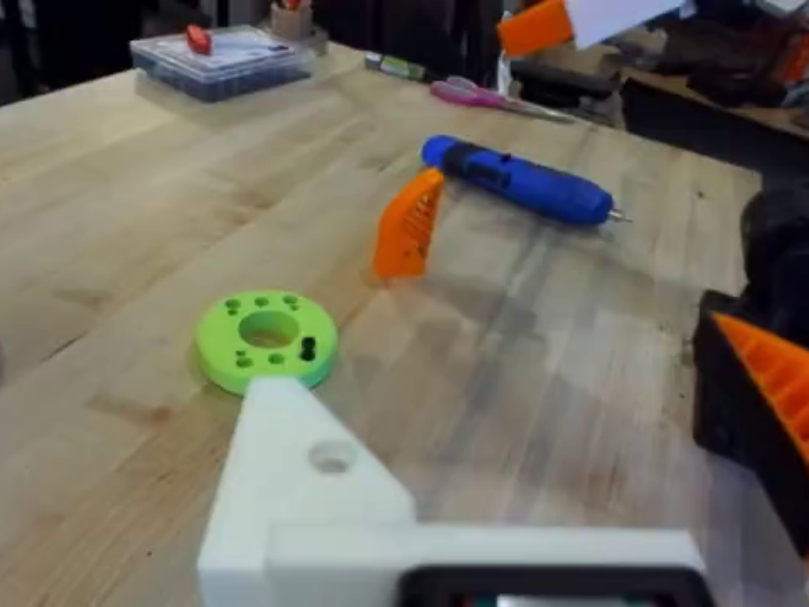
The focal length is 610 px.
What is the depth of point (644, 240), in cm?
62.4
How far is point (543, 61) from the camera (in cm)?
141.7
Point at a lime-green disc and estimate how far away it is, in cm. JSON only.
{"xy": [265, 331], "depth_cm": 41.0}
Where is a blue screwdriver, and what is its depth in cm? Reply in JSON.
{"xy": [553, 193], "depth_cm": 59.8}
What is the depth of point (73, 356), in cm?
37.3
